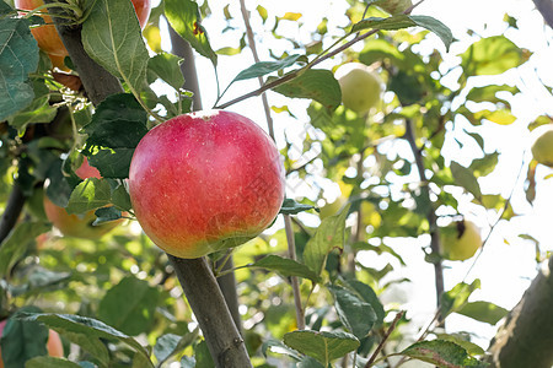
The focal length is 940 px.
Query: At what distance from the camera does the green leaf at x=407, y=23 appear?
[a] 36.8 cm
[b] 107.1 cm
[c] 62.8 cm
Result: c
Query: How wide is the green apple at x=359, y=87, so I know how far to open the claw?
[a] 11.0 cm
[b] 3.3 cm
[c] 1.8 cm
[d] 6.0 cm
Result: d
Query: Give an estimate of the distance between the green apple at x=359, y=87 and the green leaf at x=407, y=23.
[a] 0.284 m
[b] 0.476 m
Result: b
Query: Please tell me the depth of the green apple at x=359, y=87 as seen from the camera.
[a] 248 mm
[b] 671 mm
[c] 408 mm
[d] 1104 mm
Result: d
